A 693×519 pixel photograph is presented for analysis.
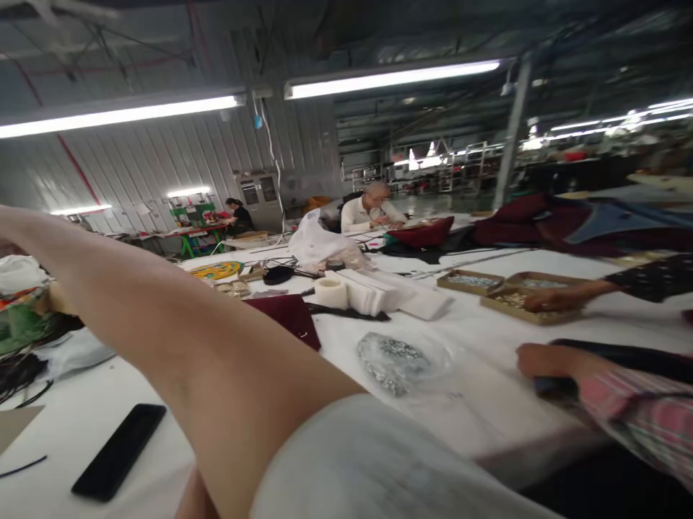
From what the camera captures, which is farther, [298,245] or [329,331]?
[298,245]

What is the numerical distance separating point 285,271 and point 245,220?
3.24 metres

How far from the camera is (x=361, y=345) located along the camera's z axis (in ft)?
2.00

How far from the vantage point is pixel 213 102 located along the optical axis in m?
0.93

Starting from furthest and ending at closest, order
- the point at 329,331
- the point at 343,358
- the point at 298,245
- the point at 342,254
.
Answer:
the point at 342,254 > the point at 298,245 > the point at 329,331 > the point at 343,358

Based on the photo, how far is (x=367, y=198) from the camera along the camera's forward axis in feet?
6.12

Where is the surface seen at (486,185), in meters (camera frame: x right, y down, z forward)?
(3.700, -2.808, 8.403)

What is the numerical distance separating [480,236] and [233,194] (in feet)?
13.16

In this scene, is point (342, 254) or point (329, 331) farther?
point (342, 254)

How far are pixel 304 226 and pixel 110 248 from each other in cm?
83.9

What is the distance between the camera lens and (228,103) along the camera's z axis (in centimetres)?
91.4

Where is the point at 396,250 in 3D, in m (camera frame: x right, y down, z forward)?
(0.243, -0.061, 1.393)

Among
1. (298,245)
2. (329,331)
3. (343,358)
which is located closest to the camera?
(343,358)

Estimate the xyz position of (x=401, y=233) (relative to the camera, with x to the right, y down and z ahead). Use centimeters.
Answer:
(26.8, -18.1, 140.3)

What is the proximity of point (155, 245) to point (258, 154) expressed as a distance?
3.34 metres

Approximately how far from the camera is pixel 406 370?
1.817 feet

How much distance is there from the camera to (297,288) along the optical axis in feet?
3.24

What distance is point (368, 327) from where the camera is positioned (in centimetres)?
71.2

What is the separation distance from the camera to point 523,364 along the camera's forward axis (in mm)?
609

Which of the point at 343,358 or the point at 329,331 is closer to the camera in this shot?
the point at 343,358

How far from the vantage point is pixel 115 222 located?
3.49 meters

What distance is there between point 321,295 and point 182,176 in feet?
15.41

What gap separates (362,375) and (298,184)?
15.470 ft
